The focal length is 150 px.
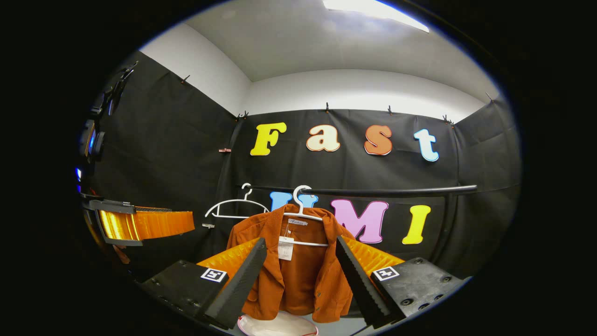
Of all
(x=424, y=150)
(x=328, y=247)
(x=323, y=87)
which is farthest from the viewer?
(x=323, y=87)

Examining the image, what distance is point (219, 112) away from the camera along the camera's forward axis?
102.9 cm

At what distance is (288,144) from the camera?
102.6 cm

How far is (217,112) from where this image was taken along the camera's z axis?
1004mm

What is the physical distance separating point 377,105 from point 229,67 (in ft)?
7.038

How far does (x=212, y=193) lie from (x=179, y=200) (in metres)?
0.288

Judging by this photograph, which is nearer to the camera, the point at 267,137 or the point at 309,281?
the point at 309,281

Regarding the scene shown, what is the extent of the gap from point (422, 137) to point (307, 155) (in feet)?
2.833

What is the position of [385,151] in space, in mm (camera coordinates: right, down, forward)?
(560, -151, 856)

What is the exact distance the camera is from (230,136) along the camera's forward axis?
3.826 feet

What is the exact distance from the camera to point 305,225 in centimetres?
40.6

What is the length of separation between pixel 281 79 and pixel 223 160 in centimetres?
172.1

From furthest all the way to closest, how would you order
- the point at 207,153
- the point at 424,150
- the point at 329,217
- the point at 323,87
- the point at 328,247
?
the point at 323,87 > the point at 207,153 > the point at 424,150 > the point at 329,217 > the point at 328,247

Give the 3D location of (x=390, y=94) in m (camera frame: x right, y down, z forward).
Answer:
(1.087, -1.044, 1.320)

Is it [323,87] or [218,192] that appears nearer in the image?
[218,192]

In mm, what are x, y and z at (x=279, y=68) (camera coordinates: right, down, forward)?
(-316, -1824, 1796)

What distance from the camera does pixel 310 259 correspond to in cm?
37.2

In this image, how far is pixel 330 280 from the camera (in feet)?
0.941

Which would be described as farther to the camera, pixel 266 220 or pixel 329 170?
pixel 329 170

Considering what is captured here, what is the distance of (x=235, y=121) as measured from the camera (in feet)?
4.002

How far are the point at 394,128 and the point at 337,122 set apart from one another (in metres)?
0.437

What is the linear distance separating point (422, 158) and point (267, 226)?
104.5 centimetres

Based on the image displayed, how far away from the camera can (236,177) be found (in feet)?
3.362
